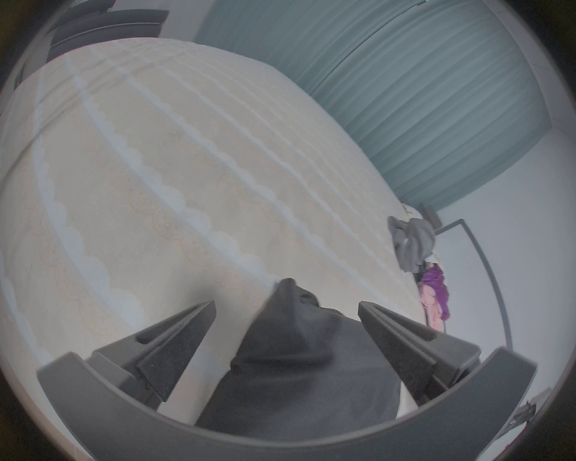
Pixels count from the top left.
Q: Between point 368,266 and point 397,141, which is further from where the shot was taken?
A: Point 397,141
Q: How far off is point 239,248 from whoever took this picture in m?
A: About 0.124 m
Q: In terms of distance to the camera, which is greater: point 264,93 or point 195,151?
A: Point 264,93
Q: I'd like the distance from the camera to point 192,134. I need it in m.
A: About 0.139 m
